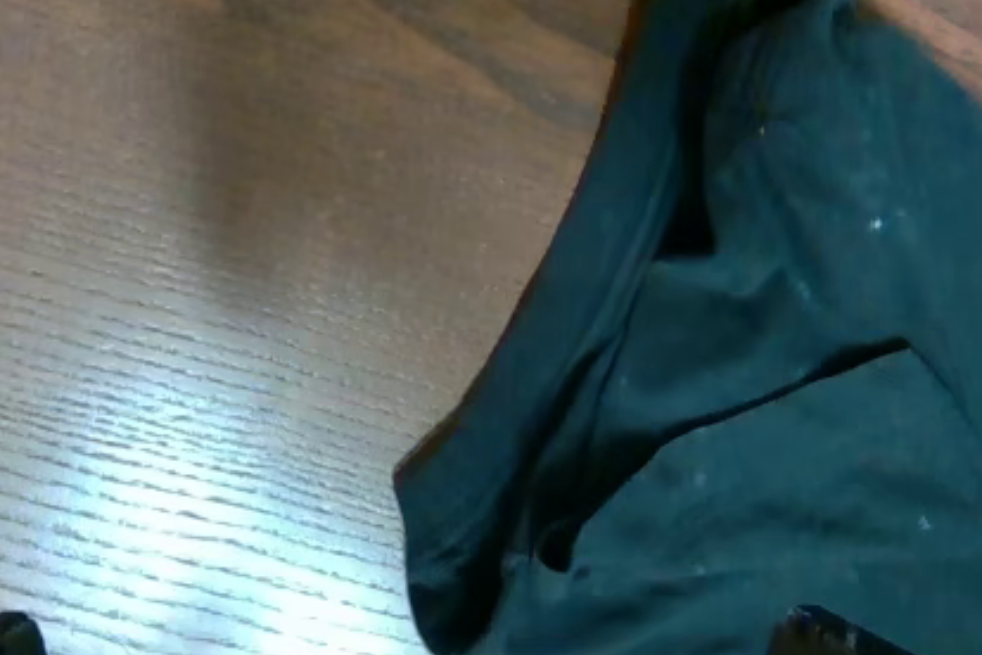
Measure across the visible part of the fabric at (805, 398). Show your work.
Actual size ≈ 17.9 cm
Endpoints: (773, 625), (860, 12)
Size in pixels = sqrt((860 - 773)^2 + (625 - 12)^2) = 619 px
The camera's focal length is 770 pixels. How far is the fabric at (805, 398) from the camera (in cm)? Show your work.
Distance from the camera = focal length * actual size / size in pixels = 770 * 17.9 / 619 = 22.3 cm
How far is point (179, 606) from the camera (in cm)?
21.5
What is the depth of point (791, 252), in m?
0.214
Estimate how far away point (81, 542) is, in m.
0.208
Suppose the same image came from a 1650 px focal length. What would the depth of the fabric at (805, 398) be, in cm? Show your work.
Distance from the camera = focal length * actual size / size in pixels = 1650 * 17.9 / 619 = 47.7 cm
